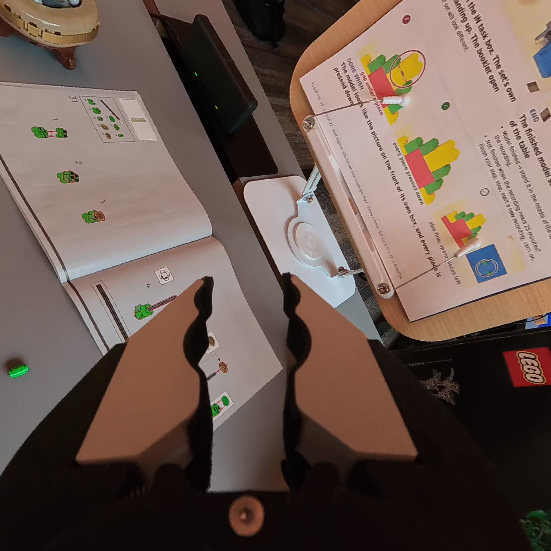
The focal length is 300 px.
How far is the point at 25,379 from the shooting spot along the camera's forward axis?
209mm

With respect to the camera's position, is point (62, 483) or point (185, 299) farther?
point (185, 299)

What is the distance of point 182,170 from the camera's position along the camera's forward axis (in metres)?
0.38

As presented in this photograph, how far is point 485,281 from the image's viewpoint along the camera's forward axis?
0.31 meters

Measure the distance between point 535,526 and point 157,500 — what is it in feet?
0.91

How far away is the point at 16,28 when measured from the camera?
274mm

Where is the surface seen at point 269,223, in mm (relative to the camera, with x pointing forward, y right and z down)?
(454, -13, -72)

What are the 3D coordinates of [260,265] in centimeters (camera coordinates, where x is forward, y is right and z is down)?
(41.7, -2.5, -1.0)

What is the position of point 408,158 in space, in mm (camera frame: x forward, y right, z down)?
(322, 127, -111)

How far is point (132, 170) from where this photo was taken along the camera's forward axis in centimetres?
33.6

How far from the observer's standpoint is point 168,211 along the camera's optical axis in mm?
338

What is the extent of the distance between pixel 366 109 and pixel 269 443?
1.215 ft

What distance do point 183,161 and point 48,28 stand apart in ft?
0.53

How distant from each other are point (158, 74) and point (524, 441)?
1.769 feet

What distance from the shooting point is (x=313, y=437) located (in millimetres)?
66

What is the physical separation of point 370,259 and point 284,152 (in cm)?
30.8

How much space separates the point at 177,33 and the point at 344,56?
27.9 centimetres

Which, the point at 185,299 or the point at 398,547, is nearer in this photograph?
the point at 398,547

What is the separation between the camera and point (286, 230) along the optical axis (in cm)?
47.4

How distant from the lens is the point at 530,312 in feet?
0.99
